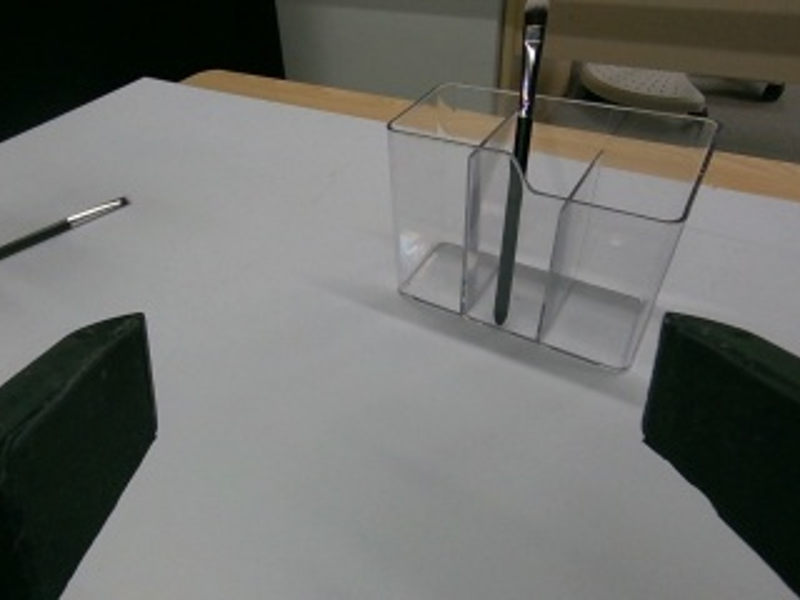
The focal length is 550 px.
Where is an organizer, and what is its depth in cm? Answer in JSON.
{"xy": [616, 163], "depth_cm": 25.6}
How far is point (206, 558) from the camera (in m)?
0.209
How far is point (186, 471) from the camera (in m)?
0.239
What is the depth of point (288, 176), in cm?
43.2
